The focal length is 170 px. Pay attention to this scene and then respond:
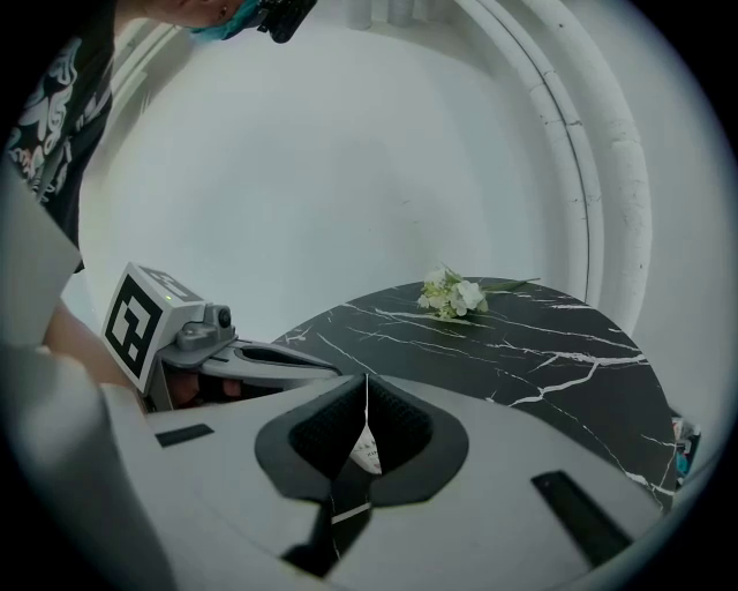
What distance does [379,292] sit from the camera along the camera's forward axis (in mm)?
642

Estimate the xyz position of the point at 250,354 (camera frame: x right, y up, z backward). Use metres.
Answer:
(-0.110, -0.057, -0.138)

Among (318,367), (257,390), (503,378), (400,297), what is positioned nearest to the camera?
(257,390)

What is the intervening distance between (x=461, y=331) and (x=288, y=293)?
24.72 inches

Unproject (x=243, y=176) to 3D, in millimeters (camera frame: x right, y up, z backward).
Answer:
(-507, 470, -532)

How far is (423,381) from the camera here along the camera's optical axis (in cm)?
21.3

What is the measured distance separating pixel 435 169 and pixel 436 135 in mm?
138

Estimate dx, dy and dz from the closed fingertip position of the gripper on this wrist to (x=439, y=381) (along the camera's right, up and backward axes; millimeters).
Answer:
(97, -62, -96)

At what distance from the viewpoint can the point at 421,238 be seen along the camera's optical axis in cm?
59.8

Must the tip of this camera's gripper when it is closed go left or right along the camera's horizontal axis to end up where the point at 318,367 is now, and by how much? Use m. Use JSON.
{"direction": "left", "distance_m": 0.037}

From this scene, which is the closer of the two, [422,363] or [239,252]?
[422,363]

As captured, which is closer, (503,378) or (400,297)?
(503,378)

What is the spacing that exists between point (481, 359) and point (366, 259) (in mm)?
499

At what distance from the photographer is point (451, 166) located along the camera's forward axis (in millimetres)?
518

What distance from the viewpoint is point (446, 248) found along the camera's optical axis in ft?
1.98

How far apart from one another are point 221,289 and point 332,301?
0.54 m

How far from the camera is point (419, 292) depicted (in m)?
0.52

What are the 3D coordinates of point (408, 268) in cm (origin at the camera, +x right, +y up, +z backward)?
(14.3, 9.0, -63.0)

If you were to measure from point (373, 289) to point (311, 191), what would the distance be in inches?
16.86

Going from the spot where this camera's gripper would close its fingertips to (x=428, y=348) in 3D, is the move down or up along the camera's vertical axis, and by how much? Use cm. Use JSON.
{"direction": "down", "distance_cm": 3.8}

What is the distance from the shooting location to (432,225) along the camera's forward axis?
1.913 feet

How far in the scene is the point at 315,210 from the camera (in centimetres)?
58.1

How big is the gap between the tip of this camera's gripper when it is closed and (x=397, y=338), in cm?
23.4

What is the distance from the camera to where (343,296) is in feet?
2.18

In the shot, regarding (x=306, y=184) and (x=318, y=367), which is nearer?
(x=318, y=367)

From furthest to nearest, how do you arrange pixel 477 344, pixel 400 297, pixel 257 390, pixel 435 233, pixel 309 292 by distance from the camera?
pixel 309 292 > pixel 435 233 > pixel 400 297 > pixel 477 344 > pixel 257 390

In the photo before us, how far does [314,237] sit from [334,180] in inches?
8.57
